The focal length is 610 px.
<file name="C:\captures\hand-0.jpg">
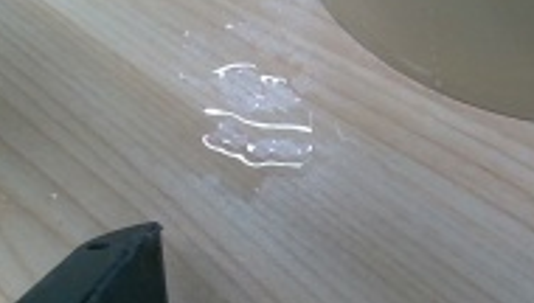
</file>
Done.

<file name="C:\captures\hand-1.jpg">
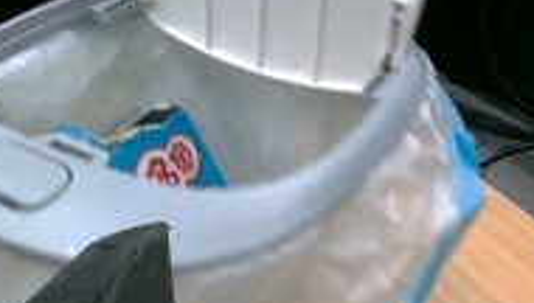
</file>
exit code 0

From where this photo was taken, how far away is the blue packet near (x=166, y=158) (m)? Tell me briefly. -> Approximately 0.34 m.
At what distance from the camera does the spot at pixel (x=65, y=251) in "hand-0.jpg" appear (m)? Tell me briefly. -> 0.12 m from the camera.
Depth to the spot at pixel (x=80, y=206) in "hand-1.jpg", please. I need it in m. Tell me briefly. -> That's 0.20 m.
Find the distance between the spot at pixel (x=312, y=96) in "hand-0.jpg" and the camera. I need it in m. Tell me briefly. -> It's about 0.13 m away.
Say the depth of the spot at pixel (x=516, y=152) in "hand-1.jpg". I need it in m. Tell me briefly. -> That's 1.68 m.
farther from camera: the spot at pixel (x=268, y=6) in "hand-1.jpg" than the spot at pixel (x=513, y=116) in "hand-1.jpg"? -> no
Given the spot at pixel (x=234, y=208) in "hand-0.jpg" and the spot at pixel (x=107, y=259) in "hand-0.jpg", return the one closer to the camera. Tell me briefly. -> The spot at pixel (x=107, y=259) in "hand-0.jpg" is the nearer one.
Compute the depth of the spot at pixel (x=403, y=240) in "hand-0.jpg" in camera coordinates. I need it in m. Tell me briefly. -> Approximately 0.11 m.
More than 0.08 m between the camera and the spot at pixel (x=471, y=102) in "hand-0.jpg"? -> yes
